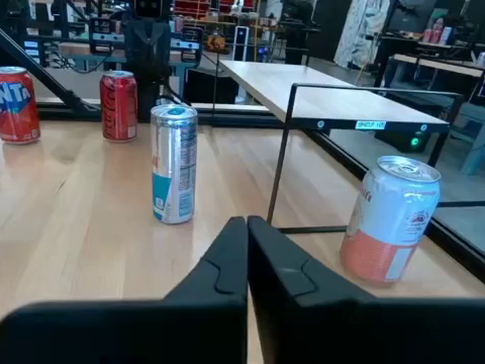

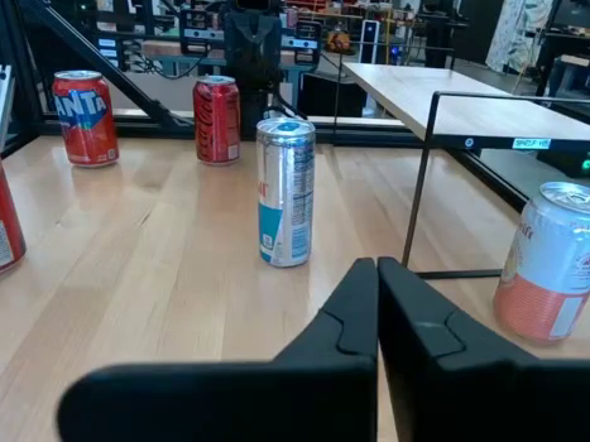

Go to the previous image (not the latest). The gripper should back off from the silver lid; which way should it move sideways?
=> Left.
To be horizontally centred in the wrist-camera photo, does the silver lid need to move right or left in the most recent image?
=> Left.
